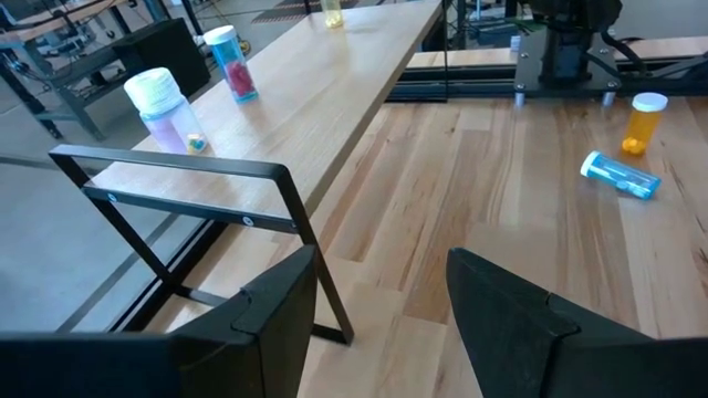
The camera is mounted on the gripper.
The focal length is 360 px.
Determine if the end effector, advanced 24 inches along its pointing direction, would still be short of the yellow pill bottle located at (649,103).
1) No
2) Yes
1) No
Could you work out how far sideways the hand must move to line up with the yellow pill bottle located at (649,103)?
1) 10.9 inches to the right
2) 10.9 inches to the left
1) 10.9 inches to the right
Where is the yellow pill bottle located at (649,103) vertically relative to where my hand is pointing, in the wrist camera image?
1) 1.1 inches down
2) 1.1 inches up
2) 1.1 inches up
